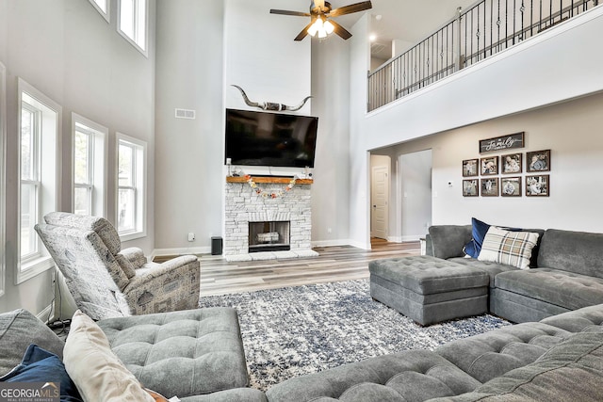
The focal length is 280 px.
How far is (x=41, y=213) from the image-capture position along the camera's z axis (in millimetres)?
2676

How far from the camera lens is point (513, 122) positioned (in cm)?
459

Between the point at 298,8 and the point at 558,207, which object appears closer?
the point at 558,207

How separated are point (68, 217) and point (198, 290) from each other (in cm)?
118

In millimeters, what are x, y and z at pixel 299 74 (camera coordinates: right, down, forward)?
(-49, -2638, 5863)

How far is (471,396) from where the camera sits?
647 mm

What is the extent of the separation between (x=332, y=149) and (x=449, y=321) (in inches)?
192

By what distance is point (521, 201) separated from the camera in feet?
14.7

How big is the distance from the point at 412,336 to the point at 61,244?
2860 mm

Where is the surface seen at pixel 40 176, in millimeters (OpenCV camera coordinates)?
(-2500, -234, 2684)

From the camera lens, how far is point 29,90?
2.31m

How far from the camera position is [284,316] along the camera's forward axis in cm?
278

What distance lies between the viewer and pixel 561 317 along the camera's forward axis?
64.7 inches

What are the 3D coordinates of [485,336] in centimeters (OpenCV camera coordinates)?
(95, 70, 145)

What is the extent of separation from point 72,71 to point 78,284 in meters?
2.29

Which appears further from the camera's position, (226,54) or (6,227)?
(226,54)

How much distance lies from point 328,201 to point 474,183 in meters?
3.04

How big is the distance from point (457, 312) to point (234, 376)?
2368 mm

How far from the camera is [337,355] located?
2111 millimetres

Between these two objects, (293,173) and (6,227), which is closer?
(6,227)

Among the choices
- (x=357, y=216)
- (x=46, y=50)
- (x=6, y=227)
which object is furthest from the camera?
(x=357, y=216)

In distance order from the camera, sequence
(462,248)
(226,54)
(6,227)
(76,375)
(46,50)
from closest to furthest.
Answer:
1. (76,375)
2. (6,227)
3. (46,50)
4. (462,248)
5. (226,54)

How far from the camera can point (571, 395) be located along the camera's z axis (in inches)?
23.6
